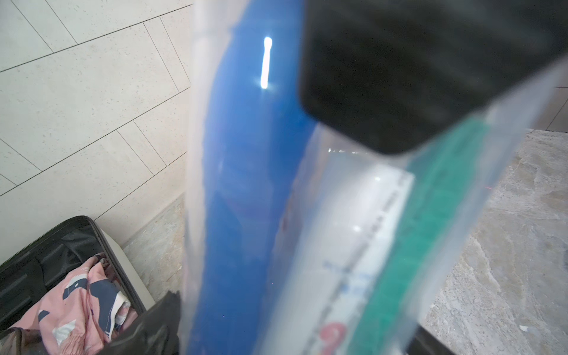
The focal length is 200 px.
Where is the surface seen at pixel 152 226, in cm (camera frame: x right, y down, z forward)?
(-29.1, 8.5, 47.3)

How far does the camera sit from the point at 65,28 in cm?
34.2

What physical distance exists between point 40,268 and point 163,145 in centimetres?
32.1

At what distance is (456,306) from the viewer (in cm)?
23.9

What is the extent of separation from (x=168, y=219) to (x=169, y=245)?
0.079 metres

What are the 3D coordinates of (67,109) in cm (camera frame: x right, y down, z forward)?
(-38.8, -13.8, 37.2)

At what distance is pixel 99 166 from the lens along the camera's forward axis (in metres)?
0.432

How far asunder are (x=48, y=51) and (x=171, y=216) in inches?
13.46

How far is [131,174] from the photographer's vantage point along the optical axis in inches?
18.92

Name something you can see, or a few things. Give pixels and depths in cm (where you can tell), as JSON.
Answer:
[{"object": "luggage", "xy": [61, 245], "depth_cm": 39.0}, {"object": "packet", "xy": [338, 230]}]

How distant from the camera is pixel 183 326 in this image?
83 millimetres

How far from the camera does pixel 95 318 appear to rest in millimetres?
246

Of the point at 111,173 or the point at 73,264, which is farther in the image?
the point at 111,173

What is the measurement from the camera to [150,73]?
0.447 metres

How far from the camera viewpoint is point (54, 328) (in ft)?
0.810

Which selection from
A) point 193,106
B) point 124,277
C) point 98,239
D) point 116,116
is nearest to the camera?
point 124,277

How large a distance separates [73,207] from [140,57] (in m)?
0.330

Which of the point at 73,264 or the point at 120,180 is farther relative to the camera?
the point at 120,180
